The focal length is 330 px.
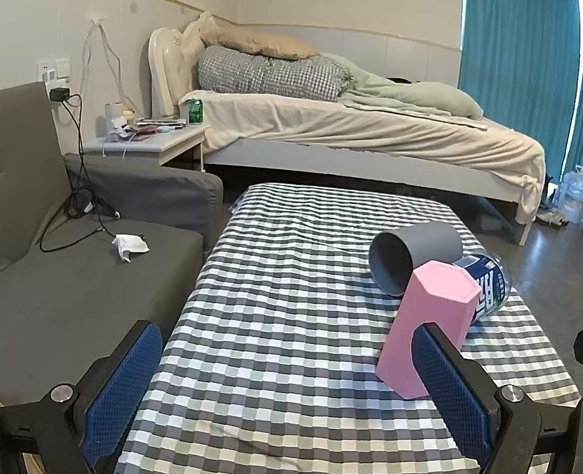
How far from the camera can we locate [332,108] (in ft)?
4.868

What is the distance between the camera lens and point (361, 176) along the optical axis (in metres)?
1.535

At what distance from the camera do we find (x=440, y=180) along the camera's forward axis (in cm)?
148.7

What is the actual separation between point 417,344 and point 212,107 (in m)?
1.609

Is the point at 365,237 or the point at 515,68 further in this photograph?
the point at 515,68

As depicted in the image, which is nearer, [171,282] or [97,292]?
[97,292]

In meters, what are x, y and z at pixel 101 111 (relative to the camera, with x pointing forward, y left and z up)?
(1.157, 0.803, 0.531)

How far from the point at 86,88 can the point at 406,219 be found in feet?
4.093

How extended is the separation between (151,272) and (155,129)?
0.788m

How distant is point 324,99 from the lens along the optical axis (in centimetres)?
157.7

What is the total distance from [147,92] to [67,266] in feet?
3.875

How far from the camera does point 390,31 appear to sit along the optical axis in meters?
2.447

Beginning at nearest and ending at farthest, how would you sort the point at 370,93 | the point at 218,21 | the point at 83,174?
the point at 83,174 < the point at 370,93 < the point at 218,21

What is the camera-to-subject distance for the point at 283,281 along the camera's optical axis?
1.180ft

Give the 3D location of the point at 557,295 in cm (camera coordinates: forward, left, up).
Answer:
(118.8, -128.2, -28.3)

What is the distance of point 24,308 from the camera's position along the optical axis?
514 mm

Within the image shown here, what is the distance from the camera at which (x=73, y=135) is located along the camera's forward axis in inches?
39.40

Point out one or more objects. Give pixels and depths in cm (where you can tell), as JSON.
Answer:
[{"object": "bed", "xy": [352, 130], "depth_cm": 148.5}, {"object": "blue-labelled plastic bottle", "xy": [491, 285], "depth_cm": 27.4}, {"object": "checked tablecloth", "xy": [288, 349], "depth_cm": 27.1}, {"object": "grey cup", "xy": [411, 253]}, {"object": "pink hexagonal cup", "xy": [429, 302], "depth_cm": 20.2}]
